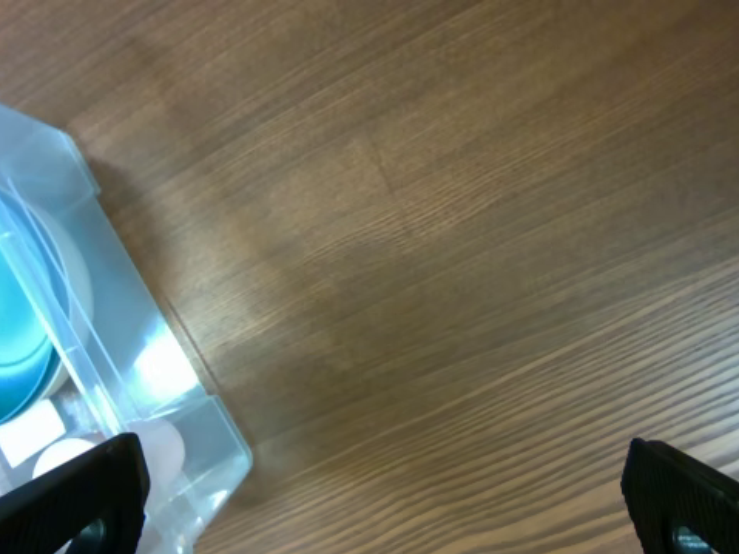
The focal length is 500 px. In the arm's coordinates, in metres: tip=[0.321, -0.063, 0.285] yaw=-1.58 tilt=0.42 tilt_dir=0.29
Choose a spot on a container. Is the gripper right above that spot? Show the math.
Container: pixel (133, 391)
Where the gripper would land: (451, 313)
Gap right in the picture: about -0.215 m
Gap up in the picture: about -0.051 m
Picture right, in the arm's axes = (cos(yaw), sin(yaw)) = (cos(-1.58), sin(-1.58)) = (-0.009, -1.000)
Picture up, in the arm's axes = (-sin(yaw), cos(yaw)) = (1.000, -0.009)
Move = gap right * picture right + gap up * picture up = -0.215 * (-0.009, -1.000) + (-0.051) * (1.000, -0.009) = (-0.049, 0.215) m
Target = tip + move = (0.321, -0.063) + (-0.049, 0.215) = (0.272, 0.152) m
Length of the move = sqrt((-0.049)^2 + 0.215^2) = 0.221 m
Lined up (within 0.02 m)? 0.221 >= 0.02, so no
